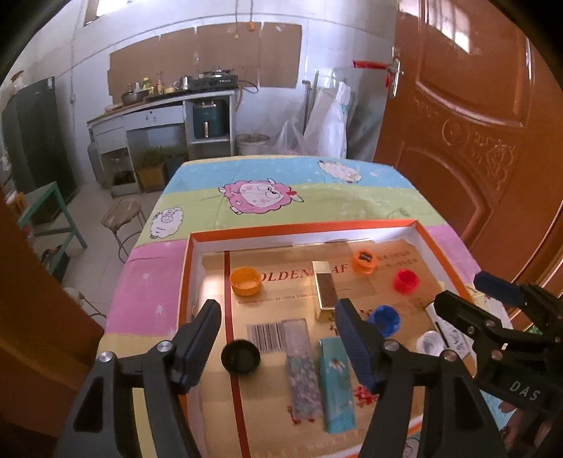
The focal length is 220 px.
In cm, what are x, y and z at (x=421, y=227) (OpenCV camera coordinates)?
(19.8, -2.6, 25.5)

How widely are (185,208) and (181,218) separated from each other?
25 mm

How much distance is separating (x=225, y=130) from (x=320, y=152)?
2.365 ft

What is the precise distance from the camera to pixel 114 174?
1410 millimetres

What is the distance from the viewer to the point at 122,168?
139.5 centimetres

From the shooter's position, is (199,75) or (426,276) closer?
(426,276)

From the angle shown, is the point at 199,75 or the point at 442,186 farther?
the point at 199,75

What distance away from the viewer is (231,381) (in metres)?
0.144

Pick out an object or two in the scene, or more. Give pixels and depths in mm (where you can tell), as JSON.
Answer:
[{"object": "clear patterned case", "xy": [302, 366]}, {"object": "open orange cap", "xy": [245, 280], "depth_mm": 210}, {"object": "gold box", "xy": [326, 290], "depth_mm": 185}, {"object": "black cap", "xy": [241, 358], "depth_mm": 148}, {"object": "teal box", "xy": [336, 381], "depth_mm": 138}]

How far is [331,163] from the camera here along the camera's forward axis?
460mm

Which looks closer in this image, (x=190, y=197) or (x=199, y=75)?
(x=190, y=197)

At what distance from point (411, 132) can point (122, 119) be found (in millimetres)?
1762

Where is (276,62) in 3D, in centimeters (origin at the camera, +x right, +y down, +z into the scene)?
(-3.1, -156.5, 134.2)

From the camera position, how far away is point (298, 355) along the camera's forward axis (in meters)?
0.144

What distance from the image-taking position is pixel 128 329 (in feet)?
0.530

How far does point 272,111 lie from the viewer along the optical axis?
1.616 metres

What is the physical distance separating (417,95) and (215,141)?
1.325m

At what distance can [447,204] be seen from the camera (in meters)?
0.545
